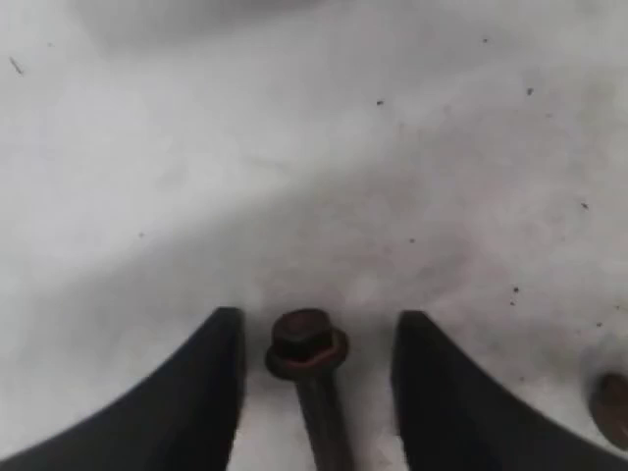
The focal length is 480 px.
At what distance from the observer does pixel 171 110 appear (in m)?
0.122

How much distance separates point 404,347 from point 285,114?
0.210ft

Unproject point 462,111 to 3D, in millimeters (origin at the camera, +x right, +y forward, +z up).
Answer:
(39, 127, 27)

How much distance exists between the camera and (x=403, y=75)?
0.410 ft

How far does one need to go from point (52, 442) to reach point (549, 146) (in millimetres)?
127

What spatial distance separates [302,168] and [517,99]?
59 mm

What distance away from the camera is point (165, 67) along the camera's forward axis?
0.397 ft

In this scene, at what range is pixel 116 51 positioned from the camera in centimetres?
12.0

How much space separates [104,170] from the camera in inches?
4.86

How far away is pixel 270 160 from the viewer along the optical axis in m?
0.126

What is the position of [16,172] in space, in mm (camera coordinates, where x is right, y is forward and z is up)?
(-74, 122, 11)

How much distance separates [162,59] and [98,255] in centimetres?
5.3

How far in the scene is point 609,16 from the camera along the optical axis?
0.127 m

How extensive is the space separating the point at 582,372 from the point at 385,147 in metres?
0.086

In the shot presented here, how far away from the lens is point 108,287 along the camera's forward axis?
12.8cm

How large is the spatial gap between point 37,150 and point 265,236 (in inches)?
2.37

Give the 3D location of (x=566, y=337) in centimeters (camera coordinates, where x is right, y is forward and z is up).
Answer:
(7.1, 13.9, -3.5)

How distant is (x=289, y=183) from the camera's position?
127 millimetres
